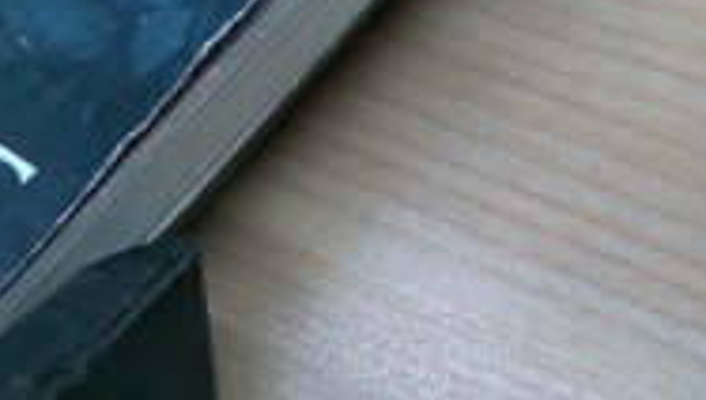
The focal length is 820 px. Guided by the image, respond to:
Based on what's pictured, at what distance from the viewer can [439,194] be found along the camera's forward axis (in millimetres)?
114

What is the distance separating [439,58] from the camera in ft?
0.412

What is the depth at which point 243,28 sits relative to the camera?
0.309 ft

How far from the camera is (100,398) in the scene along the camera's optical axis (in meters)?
0.067

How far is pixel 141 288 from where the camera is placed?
0.078m

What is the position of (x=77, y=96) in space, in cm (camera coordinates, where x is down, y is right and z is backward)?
(-1.1, -2.9, -9.4)

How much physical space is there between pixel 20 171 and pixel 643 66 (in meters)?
0.084

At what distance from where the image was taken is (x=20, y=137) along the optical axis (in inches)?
3.64

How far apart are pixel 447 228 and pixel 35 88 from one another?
5.2 centimetres

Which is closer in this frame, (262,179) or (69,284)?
(69,284)

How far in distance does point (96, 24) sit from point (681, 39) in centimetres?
8.2

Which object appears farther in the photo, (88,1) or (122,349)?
(88,1)

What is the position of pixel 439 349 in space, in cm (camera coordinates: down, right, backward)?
(1.9, 1.1, -10.3)

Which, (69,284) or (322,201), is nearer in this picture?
(69,284)

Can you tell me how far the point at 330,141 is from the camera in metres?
0.121

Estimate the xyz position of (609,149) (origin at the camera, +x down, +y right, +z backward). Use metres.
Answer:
(-0.007, 0.037, -0.113)

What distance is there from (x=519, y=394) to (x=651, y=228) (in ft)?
0.096

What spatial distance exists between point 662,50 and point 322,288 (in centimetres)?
6.2

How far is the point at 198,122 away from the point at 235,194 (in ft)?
0.089

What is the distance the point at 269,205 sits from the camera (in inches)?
4.64

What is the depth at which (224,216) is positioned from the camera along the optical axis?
11.8 cm
